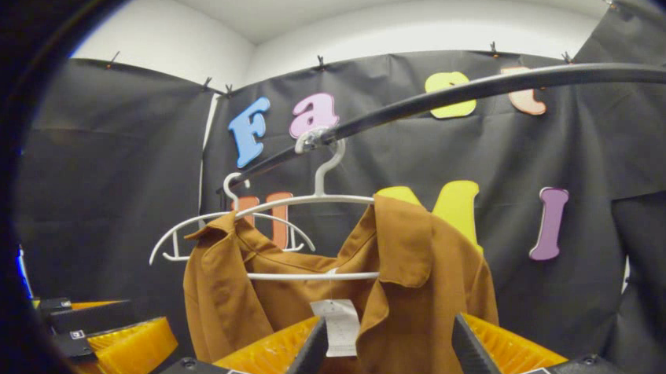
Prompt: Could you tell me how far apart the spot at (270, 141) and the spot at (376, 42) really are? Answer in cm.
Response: 94.4

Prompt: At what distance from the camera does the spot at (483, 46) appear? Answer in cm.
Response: 95.6

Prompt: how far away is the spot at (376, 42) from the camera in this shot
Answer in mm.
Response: 1302

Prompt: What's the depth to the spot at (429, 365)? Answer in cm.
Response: 21.2

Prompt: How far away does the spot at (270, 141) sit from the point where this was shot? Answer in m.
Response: 1.075

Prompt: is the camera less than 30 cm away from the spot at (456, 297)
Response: yes

